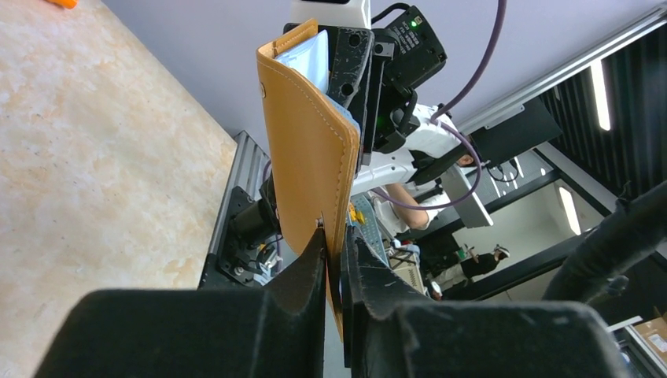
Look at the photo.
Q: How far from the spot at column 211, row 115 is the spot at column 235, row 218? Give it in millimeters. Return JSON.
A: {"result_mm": 323}
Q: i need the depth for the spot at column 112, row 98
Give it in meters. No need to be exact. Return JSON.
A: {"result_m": 0.47}
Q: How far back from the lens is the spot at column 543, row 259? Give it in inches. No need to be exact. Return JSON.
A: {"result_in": 160}
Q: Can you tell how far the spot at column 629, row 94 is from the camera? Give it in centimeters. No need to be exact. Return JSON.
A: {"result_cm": 310}
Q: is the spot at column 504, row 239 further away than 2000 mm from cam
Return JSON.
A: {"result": true}
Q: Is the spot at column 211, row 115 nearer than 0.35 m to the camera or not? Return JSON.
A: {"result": false}
